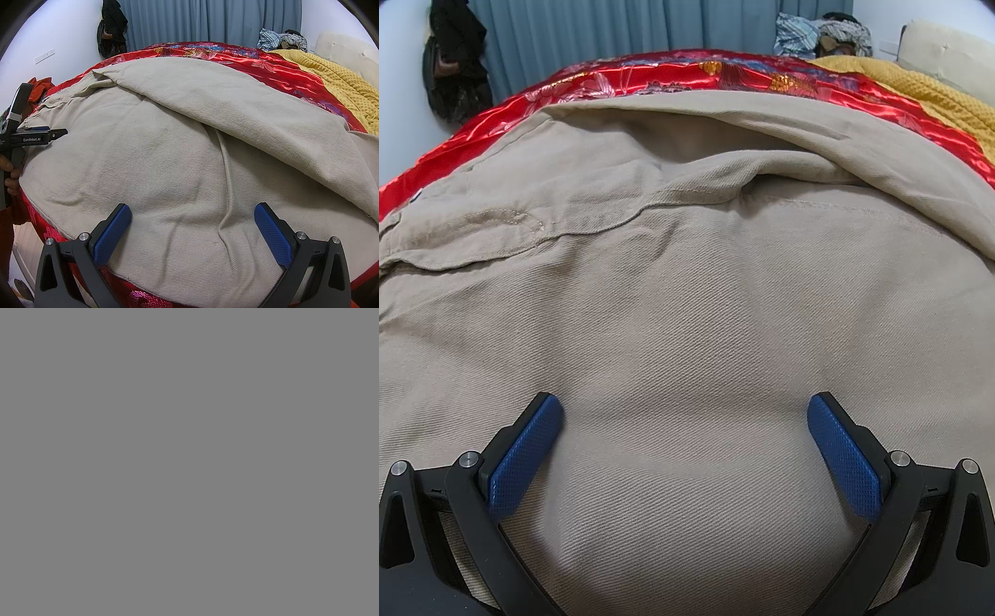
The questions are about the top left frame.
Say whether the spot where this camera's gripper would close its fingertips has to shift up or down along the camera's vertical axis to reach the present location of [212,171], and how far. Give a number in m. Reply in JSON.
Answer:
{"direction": "up", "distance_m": 0.030}

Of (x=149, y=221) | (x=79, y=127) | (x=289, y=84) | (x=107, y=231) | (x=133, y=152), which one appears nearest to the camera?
(x=107, y=231)

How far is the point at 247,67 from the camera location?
13.58 inches

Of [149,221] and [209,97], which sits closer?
[149,221]

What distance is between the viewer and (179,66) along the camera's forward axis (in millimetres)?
207

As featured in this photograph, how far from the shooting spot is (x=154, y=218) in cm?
9.4

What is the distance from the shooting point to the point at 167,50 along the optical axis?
16.78 inches

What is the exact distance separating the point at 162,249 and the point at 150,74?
23.4 cm

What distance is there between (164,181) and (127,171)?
0.033 m

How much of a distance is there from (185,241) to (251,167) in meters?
0.073

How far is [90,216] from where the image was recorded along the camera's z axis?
0.092m

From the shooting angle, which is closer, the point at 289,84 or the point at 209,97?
the point at 209,97

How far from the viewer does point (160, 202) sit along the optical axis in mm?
99

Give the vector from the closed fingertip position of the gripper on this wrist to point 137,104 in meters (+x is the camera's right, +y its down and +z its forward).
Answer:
(-0.071, -0.111, 0.040)

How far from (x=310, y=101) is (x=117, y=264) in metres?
0.366

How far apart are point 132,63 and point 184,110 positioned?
0.751ft

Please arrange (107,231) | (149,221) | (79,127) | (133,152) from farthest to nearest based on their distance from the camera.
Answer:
(79,127), (133,152), (149,221), (107,231)

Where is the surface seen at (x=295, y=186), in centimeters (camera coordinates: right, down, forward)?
(8.5, 2.0, 9.6)

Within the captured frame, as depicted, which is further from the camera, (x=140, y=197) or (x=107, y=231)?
(x=140, y=197)

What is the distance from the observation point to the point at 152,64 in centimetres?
22.4

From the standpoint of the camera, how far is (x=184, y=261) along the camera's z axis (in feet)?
0.243

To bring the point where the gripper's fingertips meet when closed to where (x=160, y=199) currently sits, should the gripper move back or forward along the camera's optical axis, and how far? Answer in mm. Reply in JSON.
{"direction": "back", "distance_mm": 30}

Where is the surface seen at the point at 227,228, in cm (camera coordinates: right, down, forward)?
(2.5, 4.5, 9.0)

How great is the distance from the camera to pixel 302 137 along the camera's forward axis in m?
0.095

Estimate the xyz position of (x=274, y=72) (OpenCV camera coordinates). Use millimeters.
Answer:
(251, -272, 330)

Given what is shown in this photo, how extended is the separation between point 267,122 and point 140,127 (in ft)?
0.383

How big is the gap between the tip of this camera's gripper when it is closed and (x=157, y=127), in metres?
0.077
